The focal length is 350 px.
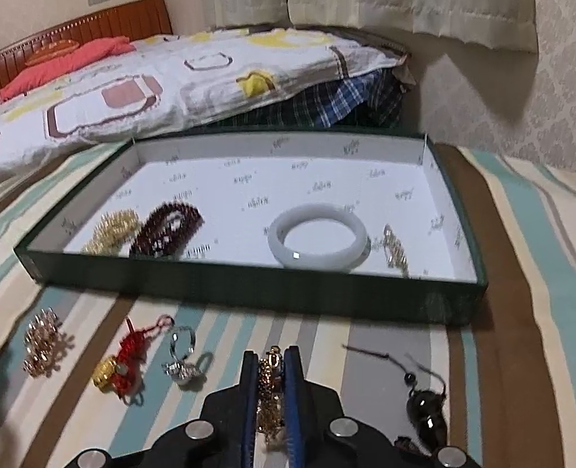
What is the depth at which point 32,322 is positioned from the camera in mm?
201

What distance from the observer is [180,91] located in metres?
0.690

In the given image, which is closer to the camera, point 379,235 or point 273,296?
point 273,296

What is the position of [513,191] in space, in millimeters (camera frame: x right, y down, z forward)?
(223, -49, 293)

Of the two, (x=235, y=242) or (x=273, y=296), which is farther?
(x=235, y=242)

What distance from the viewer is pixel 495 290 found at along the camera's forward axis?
0.202m

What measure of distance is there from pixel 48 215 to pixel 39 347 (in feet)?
0.447

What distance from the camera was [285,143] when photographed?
36.0 cm

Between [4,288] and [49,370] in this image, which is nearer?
[49,370]

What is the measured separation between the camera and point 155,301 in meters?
0.215

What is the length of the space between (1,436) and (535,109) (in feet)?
3.278

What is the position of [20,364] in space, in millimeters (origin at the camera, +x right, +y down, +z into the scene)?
(-180, 83, 172)

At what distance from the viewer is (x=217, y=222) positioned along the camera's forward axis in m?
0.281

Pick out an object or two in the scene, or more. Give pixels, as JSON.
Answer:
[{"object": "white bangle", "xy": [319, 238]}, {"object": "small chain", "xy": [395, 247]}, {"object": "silver ring", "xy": [184, 362]}, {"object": "cord", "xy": [421, 407]}]

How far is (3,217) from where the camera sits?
34.5 centimetres

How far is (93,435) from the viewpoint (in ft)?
0.451

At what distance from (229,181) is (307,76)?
21.88 inches

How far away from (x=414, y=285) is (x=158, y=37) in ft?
8.477
